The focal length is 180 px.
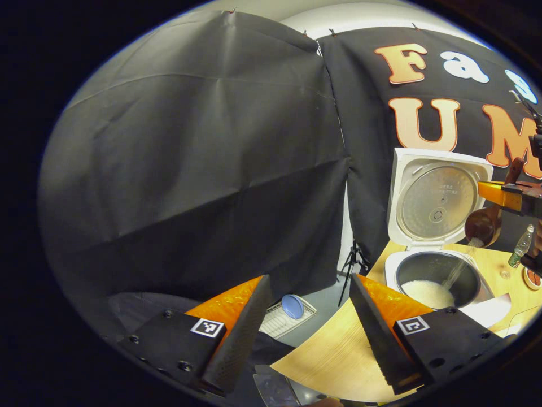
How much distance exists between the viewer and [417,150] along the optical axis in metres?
0.25

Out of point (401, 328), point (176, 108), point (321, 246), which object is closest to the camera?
point (401, 328)

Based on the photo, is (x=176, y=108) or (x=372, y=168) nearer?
(x=176, y=108)

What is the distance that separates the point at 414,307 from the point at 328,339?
390 millimetres

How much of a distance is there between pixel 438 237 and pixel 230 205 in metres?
0.57

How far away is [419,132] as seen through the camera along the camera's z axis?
54.8cm

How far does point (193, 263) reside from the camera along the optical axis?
44.7cm

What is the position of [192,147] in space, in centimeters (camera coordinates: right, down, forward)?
(-19.9, -15.3, 40.0)

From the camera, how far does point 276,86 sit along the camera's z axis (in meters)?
0.56

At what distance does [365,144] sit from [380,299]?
0.97m

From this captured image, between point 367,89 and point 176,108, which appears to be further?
point 367,89

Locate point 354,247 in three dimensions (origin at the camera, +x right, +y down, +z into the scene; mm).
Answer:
(582, 356, 1138)

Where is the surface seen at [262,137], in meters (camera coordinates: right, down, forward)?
(-0.033, -0.237, 0.542)

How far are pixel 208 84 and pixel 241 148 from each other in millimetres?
260

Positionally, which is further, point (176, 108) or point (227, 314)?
point (176, 108)

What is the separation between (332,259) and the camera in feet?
3.92

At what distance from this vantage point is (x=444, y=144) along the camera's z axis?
0.46 meters

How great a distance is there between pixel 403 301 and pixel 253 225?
1.729 ft

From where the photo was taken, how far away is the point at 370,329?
0.235 ft

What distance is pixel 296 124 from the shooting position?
645 mm

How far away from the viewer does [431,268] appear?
30.3 centimetres

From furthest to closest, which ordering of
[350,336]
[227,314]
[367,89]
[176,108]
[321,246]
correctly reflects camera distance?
[321,246], [367,89], [176,108], [350,336], [227,314]

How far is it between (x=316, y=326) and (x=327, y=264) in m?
0.57
